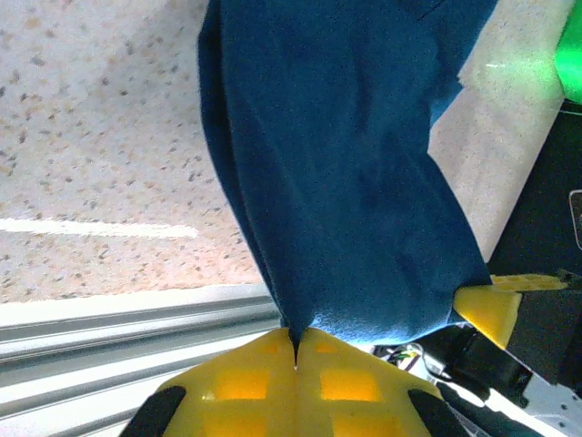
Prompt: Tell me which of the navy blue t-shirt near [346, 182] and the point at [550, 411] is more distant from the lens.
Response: the point at [550, 411]

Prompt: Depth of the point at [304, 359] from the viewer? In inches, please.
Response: 2.9 inches

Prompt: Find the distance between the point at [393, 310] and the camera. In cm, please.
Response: 18.8 centimeters

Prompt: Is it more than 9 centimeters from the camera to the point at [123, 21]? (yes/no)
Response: yes

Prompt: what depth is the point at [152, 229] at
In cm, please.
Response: 18.4 centimeters

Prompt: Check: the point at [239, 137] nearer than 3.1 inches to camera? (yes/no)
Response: no

